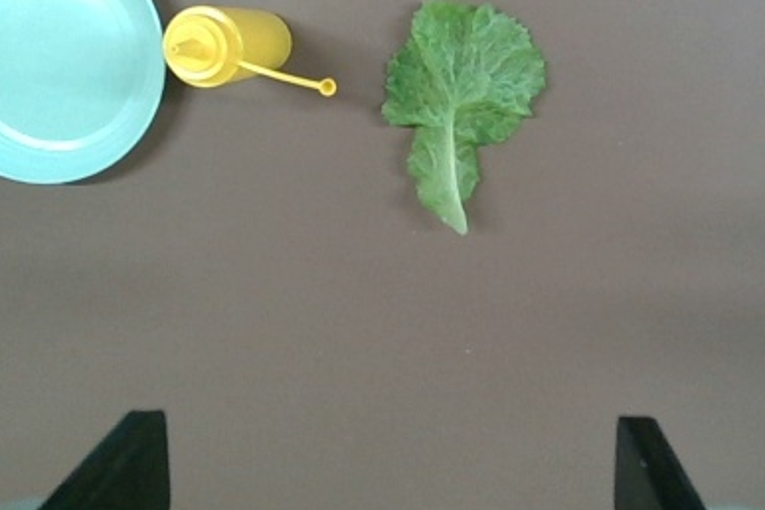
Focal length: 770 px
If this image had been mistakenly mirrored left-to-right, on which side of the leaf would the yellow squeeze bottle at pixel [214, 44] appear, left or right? right
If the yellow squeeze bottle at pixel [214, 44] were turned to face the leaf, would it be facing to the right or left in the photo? right
